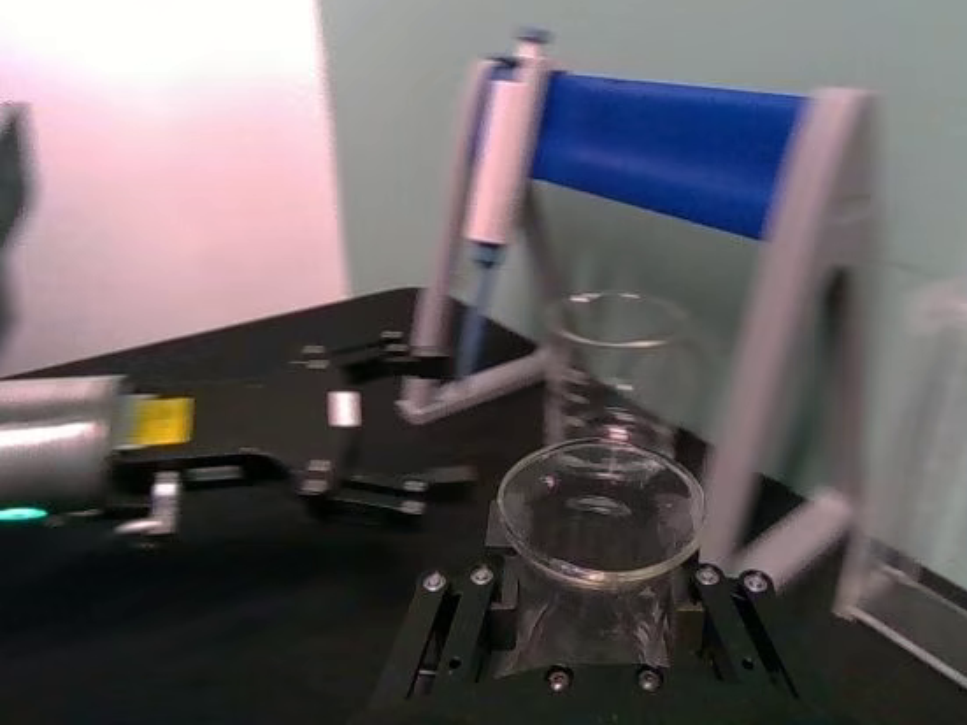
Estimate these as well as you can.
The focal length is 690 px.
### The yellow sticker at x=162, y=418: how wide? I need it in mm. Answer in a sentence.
The true width of the yellow sticker at x=162, y=418 is 23 millimetres.

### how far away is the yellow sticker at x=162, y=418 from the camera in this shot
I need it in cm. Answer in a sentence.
The depth of the yellow sticker at x=162, y=418 is 29.6 centimetres.

